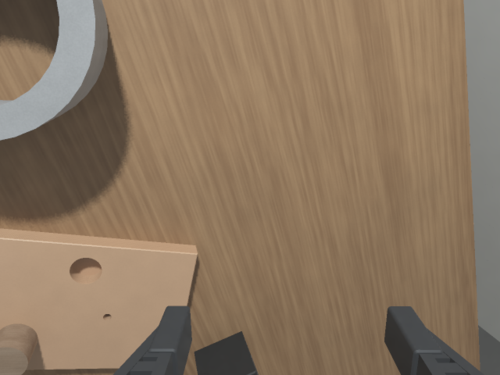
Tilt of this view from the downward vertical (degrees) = 23
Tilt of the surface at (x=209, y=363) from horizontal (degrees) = 90
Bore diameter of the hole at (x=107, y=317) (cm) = 0.5
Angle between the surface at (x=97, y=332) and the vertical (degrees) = 90
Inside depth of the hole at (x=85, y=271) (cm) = 1.0
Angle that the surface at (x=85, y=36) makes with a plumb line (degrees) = 90
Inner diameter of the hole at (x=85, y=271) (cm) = 1.8
